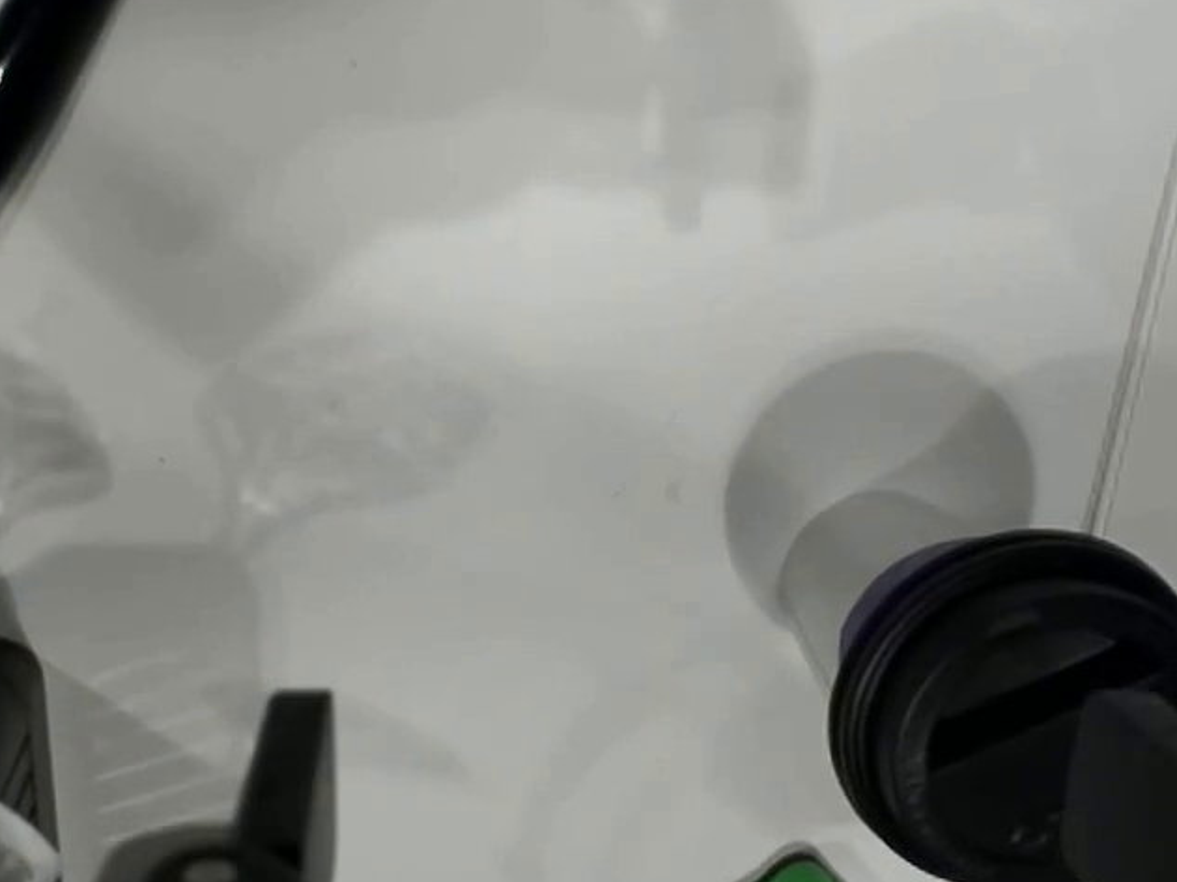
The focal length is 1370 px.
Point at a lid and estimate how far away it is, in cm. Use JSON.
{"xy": [964, 720], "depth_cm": 27.5}
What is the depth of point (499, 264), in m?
0.342
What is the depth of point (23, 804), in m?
0.343
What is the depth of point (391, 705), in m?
0.379
